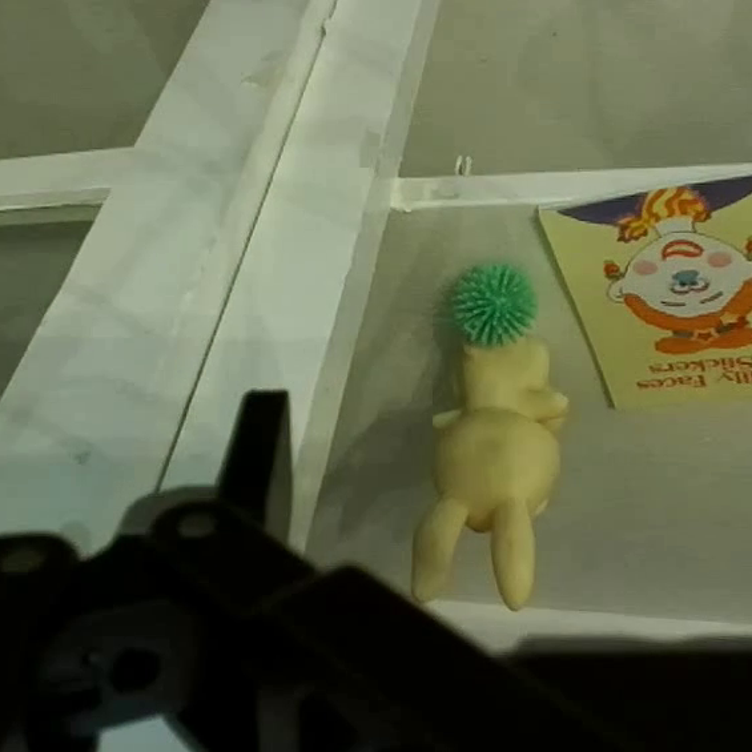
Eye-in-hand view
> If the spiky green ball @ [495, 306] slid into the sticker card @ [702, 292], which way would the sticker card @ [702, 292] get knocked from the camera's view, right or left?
right
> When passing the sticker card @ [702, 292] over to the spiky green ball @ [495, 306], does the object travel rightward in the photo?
no
